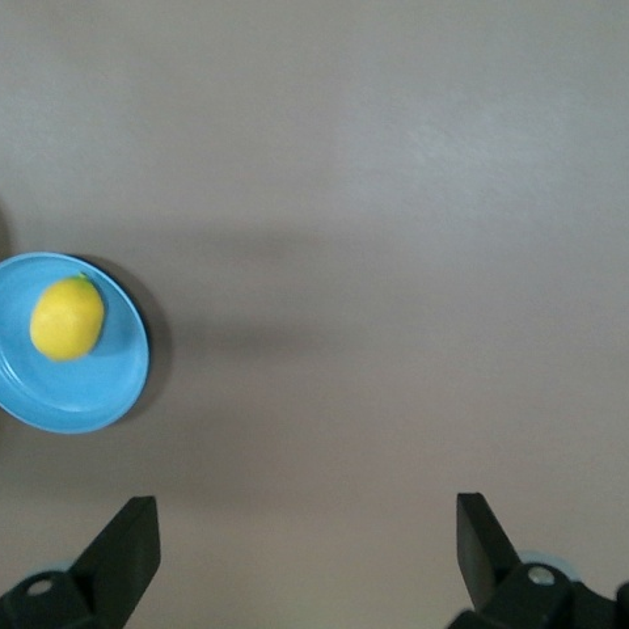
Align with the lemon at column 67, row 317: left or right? Left
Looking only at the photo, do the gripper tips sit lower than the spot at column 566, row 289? Yes
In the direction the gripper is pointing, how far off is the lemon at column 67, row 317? Approximately 32.8 centimeters
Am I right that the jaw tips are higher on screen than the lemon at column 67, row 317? No
